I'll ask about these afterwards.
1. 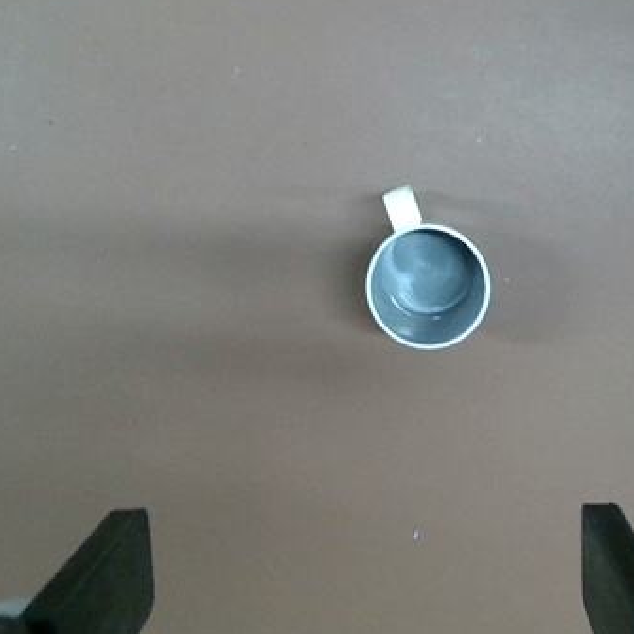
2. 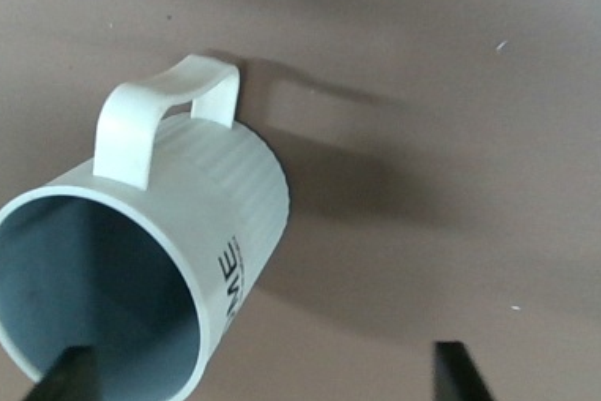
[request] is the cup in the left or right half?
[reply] Left.
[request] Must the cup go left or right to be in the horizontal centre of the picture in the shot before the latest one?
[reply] Left.
